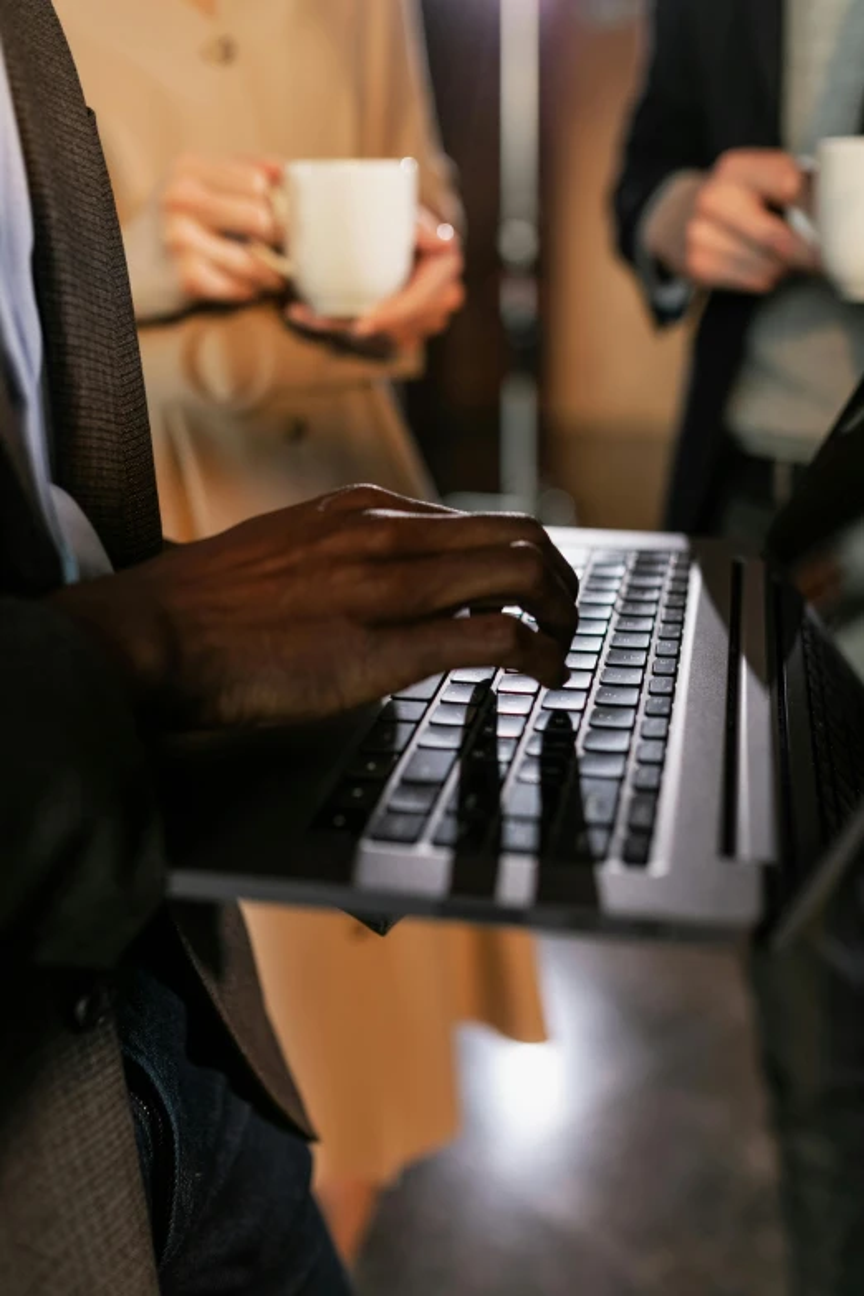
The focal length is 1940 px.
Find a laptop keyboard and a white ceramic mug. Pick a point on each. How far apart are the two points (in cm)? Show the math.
Laptop keyboard: pixel (535, 735), depth ≈ 79.1 cm
White ceramic mug: pixel (350, 230), depth ≈ 116.4 cm
Offset across the image ≈ 30.1 cm
Depth offset = 116.4 - 79.1 = 37.3 cm
Straight-line distance = √(offset across the image² + depth offset²) = √(30.1² + 37.3²) = 47.9 cm
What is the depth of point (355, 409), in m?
1.51
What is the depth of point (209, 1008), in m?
0.89
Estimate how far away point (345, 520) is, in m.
0.75
